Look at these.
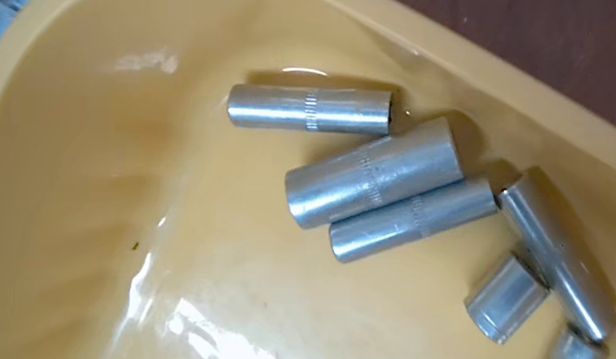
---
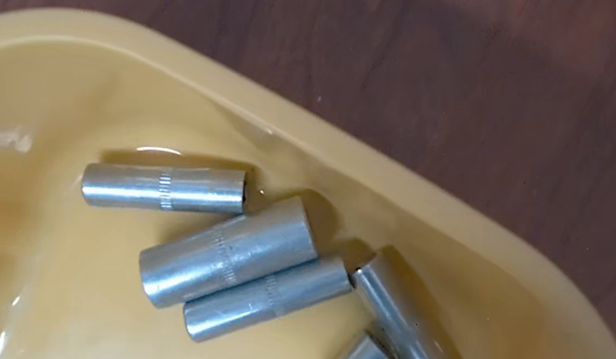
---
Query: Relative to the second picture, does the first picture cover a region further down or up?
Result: down
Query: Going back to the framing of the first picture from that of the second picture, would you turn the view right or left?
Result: left
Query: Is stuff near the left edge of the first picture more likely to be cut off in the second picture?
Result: yes
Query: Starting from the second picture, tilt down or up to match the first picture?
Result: down
